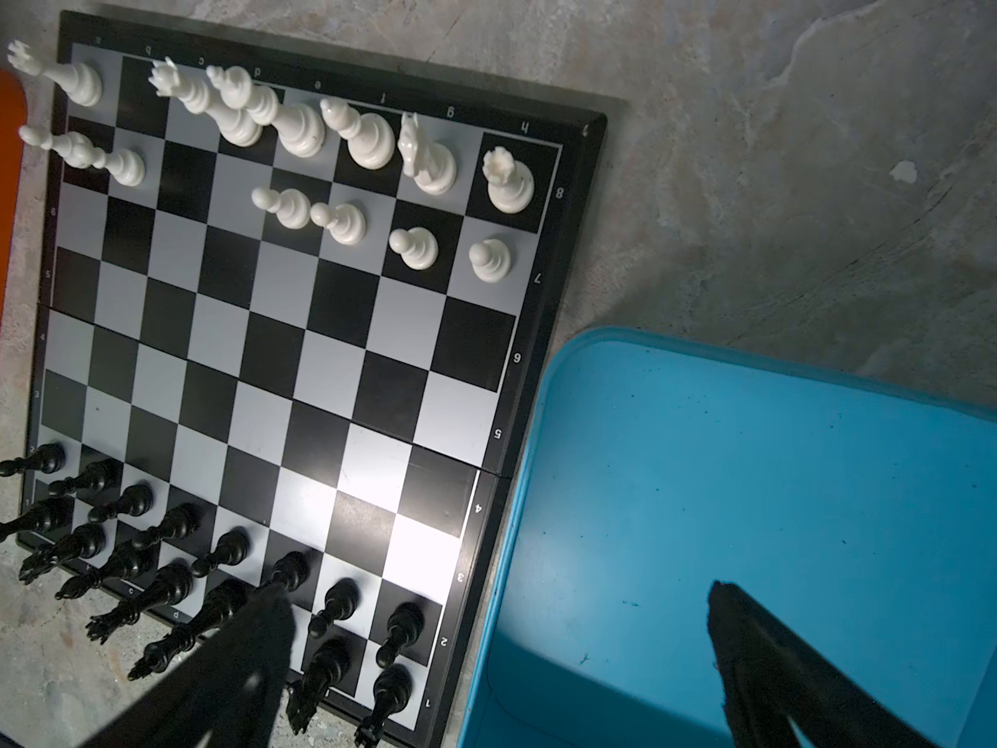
For this image, determine the depth of the black pawn at [341, 598]. Measure in cm. 19.7cm
How far ahead of the fingertips, in the direction they point, is the board at [304, 383], in cm? 11.3cm
Would you need to slide right to line up with the black pawn at [341, 598]? (Y/N) N
Relative to my fingertips, how far to the side is the smooth blue tray at [886, 507], in cm? Right: 15.1cm
How far should I advance the hand so its fingertips are level with the smooth blue tray at [886, 507], in cm? 5.8cm
